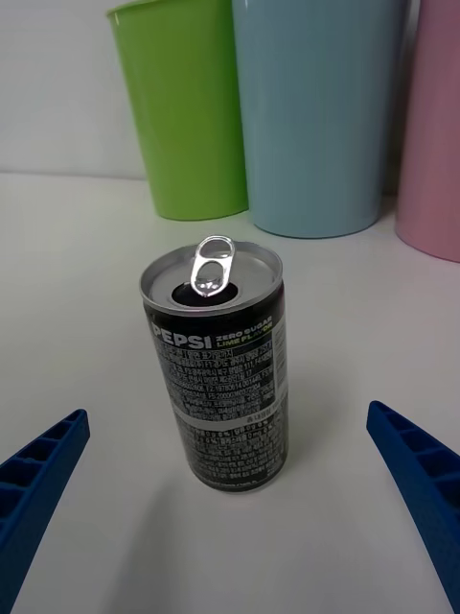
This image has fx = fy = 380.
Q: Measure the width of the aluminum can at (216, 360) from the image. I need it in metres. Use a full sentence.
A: The breadth of the aluminum can at (216, 360) is about 0.049m.
